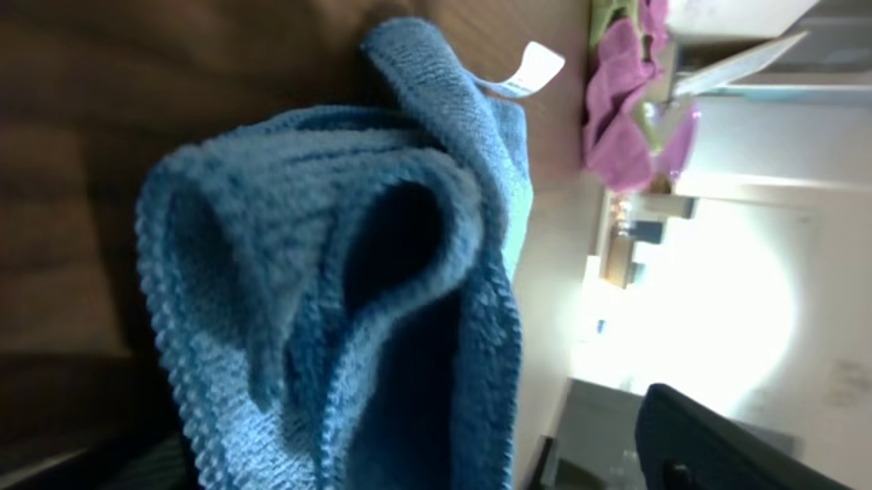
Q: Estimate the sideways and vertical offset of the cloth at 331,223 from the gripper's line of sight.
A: 1.5 cm to the left, then 4.6 cm up
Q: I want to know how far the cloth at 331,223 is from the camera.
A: 6.6 cm
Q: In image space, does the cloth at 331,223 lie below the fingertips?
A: no
